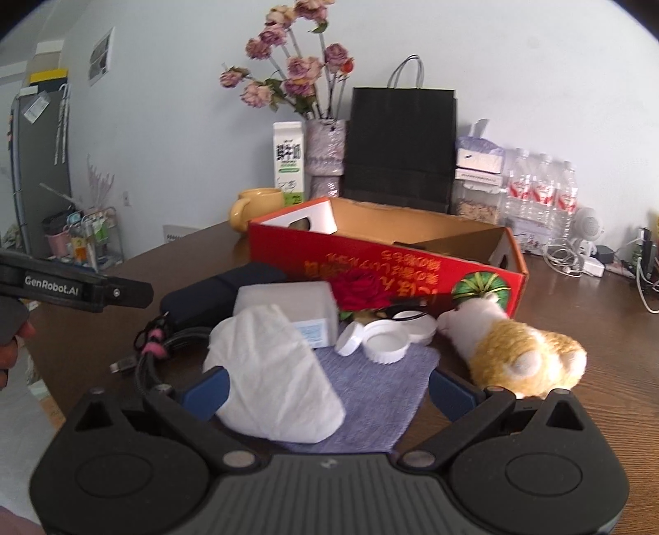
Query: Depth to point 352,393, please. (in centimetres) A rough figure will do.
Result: about 21 cm
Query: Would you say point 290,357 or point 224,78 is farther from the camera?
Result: point 224,78
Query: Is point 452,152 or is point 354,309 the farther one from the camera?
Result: point 452,152
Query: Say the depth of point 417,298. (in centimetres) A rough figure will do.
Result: about 31 cm
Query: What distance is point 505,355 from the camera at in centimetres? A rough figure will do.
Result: about 17 cm
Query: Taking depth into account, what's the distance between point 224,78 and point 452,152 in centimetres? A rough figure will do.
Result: about 61 cm
